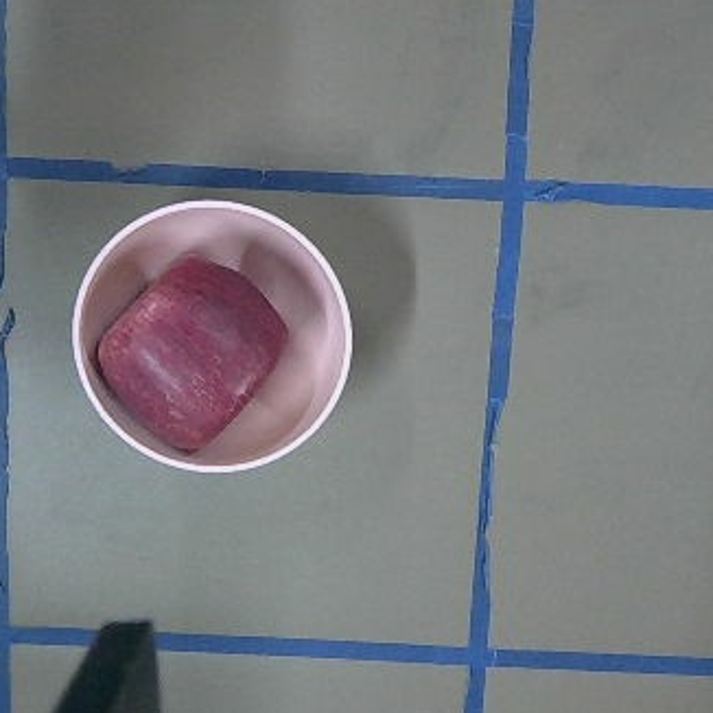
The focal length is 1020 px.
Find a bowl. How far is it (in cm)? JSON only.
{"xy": [237, 237], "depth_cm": 47.8}
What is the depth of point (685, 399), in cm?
49.5
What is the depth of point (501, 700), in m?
0.521
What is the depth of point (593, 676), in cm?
51.8
